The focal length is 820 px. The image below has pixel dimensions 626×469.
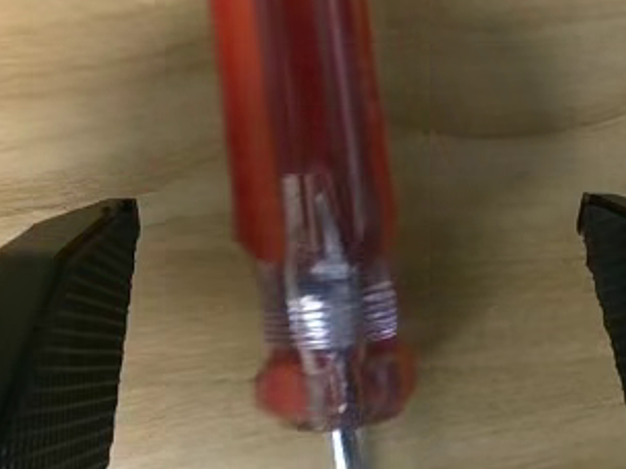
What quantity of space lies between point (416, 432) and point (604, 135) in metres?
0.06

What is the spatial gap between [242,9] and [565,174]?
6.1cm

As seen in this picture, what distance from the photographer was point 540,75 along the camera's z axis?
5.35 inches

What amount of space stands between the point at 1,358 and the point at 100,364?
0.073 feet

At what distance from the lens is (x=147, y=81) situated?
0.13m

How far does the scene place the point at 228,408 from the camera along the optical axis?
0.415 feet

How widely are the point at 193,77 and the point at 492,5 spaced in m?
0.05

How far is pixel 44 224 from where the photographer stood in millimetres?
92

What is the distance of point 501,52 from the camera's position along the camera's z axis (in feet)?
0.44

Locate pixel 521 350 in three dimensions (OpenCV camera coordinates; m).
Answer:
(0.033, 0.018, 0.134)

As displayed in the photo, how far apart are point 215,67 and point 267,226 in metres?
0.03

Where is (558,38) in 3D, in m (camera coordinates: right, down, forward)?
(0.042, -0.033, 0.137)

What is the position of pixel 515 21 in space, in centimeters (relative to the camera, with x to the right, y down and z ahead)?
(3.4, -3.6, 13.5)

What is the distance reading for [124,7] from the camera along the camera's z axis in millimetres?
127

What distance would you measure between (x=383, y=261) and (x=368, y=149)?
0.02 meters

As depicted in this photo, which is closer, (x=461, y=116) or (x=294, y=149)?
(x=294, y=149)

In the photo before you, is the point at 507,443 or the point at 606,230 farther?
the point at 507,443

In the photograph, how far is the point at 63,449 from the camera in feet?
0.24

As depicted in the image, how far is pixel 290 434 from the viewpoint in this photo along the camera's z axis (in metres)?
0.13

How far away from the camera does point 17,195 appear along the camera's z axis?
0.12m

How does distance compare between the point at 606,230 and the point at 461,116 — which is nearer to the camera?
the point at 606,230
